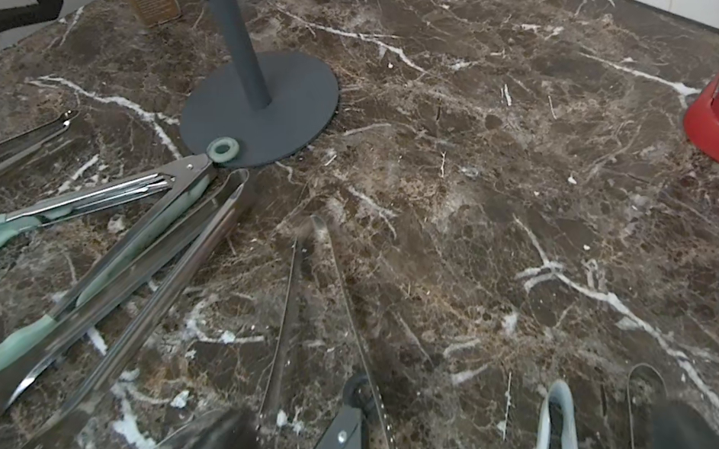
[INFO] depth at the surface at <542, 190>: 37.9 centimetres
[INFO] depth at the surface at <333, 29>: 53.0 centimetres
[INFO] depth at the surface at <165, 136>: 48.0 centimetres
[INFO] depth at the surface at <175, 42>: 55.6 centimetres
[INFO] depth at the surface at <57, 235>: 44.1 centimetres
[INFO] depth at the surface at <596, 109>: 41.2 centimetres
